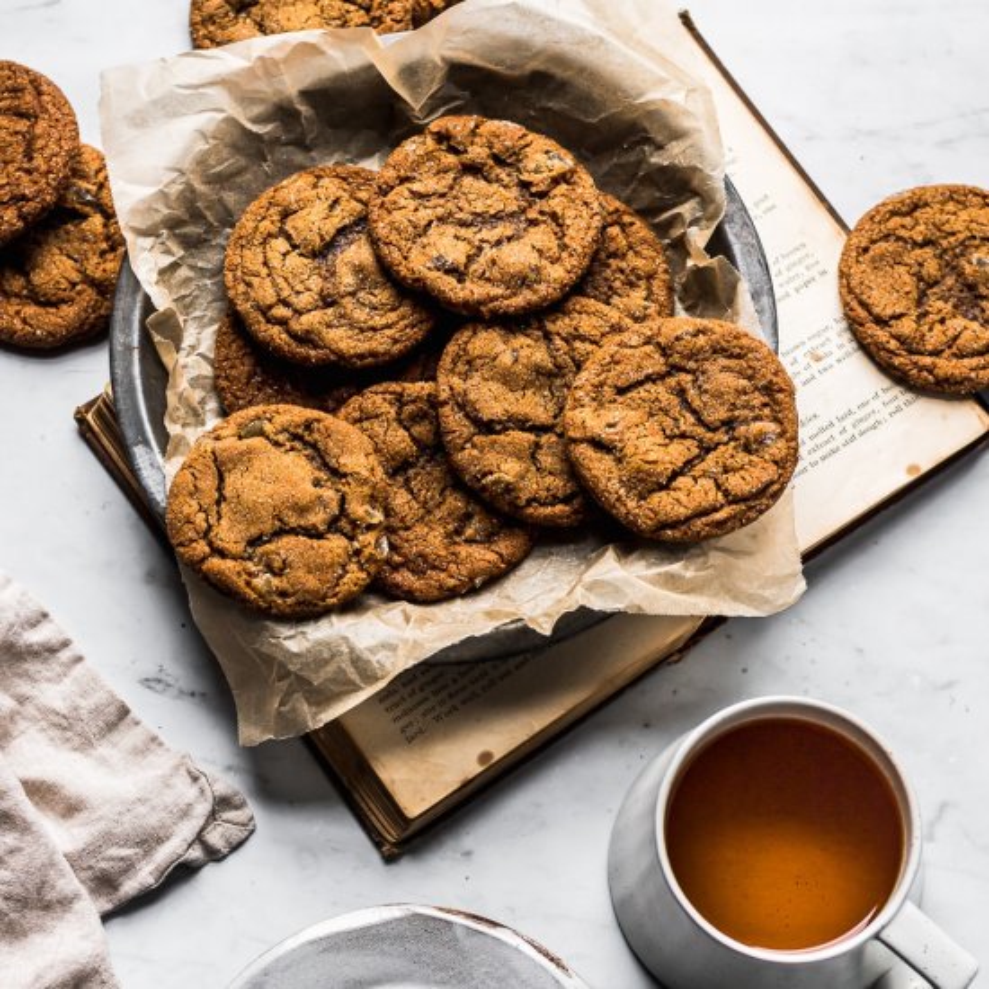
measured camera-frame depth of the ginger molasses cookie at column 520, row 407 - 77.8 cm.
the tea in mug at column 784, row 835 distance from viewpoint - 76.4 cm.
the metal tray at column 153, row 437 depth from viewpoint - 77.4 cm.
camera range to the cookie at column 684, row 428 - 77.0 cm.
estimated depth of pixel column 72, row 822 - 81.7 cm.
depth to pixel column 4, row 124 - 82.0 cm.
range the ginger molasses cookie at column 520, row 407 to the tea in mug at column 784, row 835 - 17.0 cm.
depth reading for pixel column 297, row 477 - 76.3 cm.
